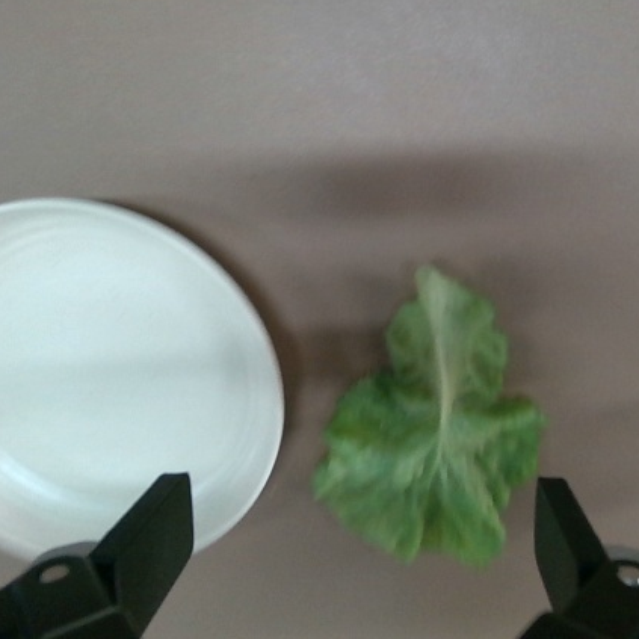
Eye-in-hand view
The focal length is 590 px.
The span of the leaf from edge to edge is 0.104 m.
The leaf is at a depth of 0.302 m.
